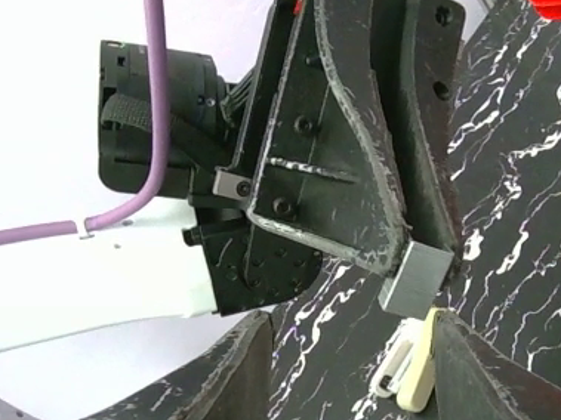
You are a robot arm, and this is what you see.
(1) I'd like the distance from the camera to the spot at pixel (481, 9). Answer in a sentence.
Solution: The range from the camera to the spot at pixel (481, 9) is 87.5 cm.
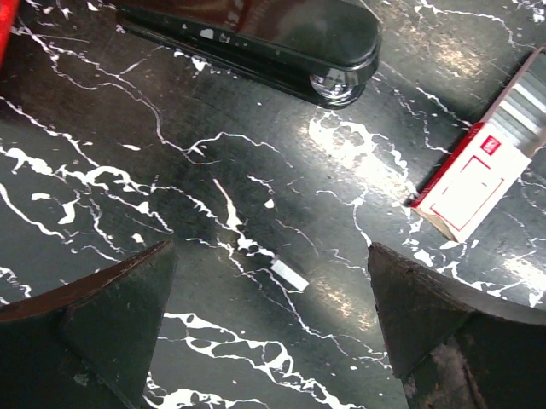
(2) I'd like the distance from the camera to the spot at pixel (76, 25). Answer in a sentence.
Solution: The range from the camera to the spot at pixel (76, 25) is 20.0 cm.
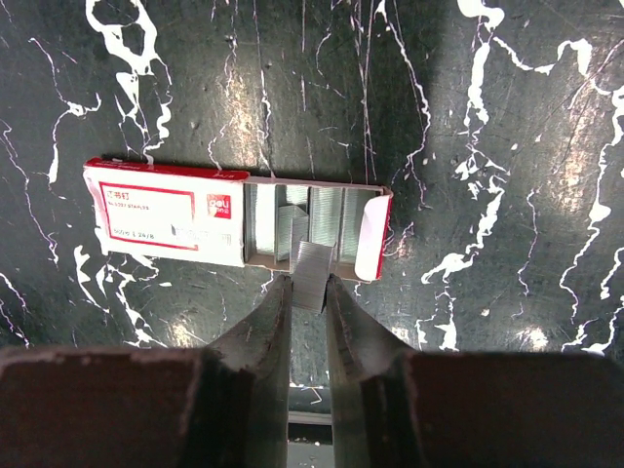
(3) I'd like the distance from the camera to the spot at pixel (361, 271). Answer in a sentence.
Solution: The range from the camera to the spot at pixel (361, 271) is 15.7 cm.
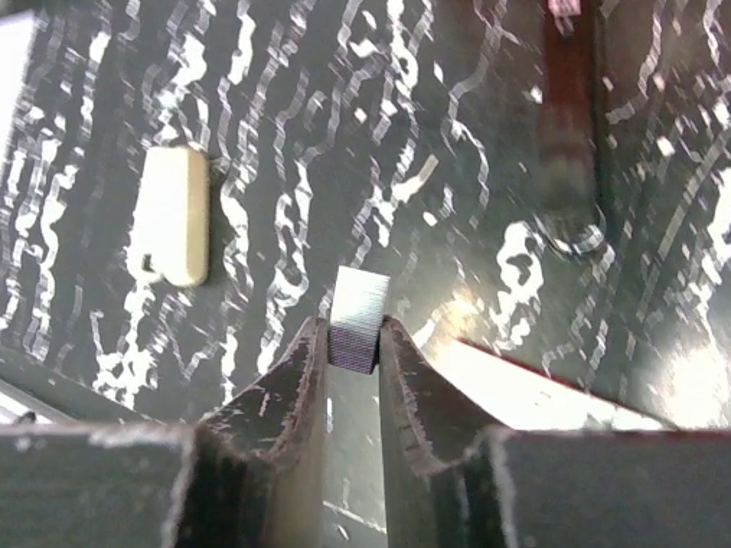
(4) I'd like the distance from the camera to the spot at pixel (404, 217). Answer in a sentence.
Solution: The range from the camera to the spot at pixel (404, 217) is 36.3 cm.
